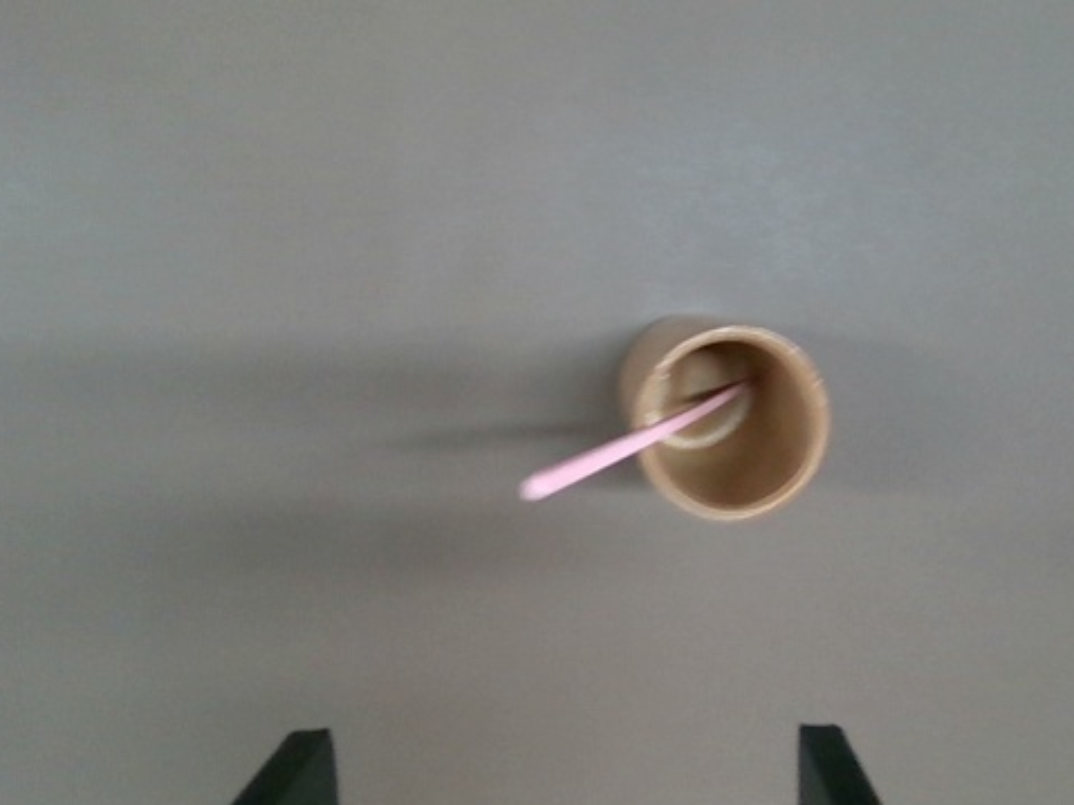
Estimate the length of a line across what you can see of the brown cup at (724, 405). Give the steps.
True size ≈ 8.5 cm
Opposite edges: (724, 324), (724, 519)
Size in pixels = 519 − 324 = 195 px
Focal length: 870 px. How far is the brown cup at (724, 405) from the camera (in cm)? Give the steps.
Distance from the camera = focal length × true size / size in pixels = 870 × 8.5 / 195 = 37.9 cm
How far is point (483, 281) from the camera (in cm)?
45.7
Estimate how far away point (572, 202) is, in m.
0.451
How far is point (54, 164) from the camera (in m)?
0.437
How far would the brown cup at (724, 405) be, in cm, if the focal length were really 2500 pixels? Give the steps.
Distance from the camera = focal length × true size / size in pixels = 2500 × 8.5 / 195 = 109.0 cm
